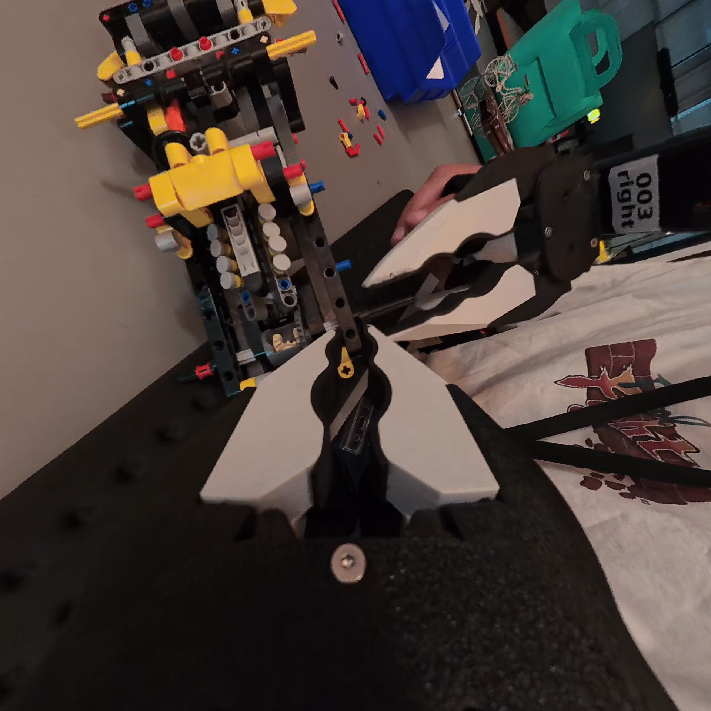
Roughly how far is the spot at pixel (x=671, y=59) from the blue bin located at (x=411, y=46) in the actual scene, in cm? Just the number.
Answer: 724.7
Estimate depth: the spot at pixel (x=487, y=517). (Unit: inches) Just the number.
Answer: 2.4
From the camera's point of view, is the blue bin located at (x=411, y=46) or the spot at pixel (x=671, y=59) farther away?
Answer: spot at pixel (x=671, y=59)
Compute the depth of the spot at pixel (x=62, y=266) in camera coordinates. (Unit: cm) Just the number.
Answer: 15.0
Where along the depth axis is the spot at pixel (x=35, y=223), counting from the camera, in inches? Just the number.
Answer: 5.8
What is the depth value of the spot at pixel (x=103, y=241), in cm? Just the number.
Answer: 16.4
